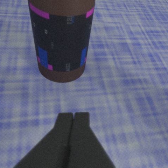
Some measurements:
For pointing at the bottle, the required shift in the wrist image is up.
Compared with the fingertips, the bottle sits off to the side by 0.8 cm left.
